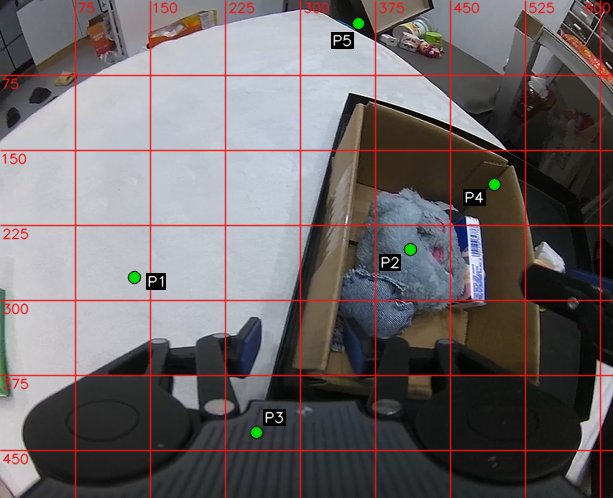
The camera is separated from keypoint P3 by 2.0 inches.
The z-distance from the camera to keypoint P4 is 8.4 inches.
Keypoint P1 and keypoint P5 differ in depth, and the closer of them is keypoint P1.
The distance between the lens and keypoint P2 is 6.8 inches.
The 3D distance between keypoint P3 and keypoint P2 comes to 6.0 inches.
